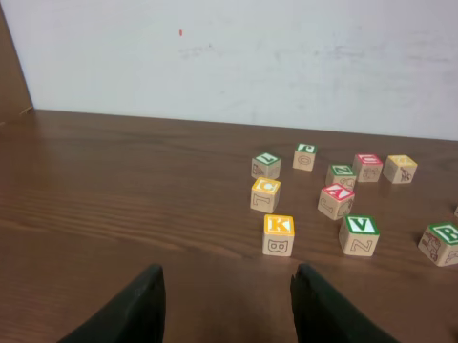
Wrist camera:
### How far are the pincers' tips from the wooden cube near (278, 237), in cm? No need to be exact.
22

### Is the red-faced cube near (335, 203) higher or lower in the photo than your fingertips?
higher

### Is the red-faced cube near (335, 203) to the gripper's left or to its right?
right

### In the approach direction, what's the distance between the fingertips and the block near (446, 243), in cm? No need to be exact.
17

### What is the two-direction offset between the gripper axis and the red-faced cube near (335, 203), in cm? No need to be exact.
right: 13, down: 12

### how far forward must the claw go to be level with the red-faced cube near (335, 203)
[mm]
238

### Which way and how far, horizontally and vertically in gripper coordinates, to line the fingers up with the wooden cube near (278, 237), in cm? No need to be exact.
right: 5, down: 12

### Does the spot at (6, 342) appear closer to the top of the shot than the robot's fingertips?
no

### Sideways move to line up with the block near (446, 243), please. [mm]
right: 215

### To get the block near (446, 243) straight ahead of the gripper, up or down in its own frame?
down

